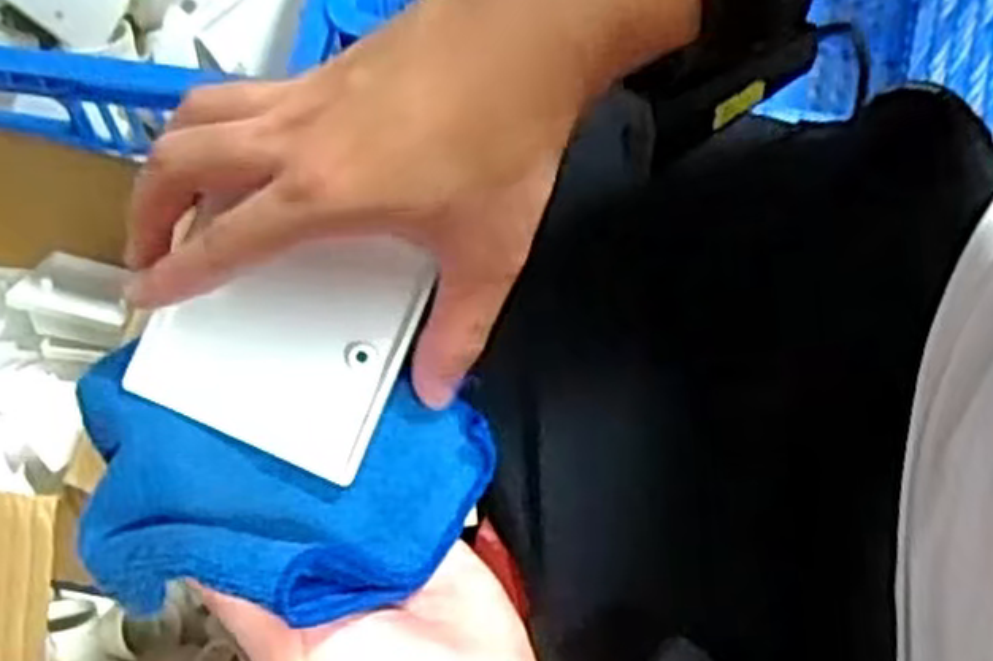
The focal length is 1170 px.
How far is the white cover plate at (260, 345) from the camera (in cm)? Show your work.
Edges: (148, 317), (381, 417)
Real size ≈ 8.7 cm
Apparent size = sqrt((381 - 148)^2 + (417 - 317)^2) = 254 px
Depth = focal length * real size / apparent size = 1170 * 8.7 / 254 = 40.1 cm
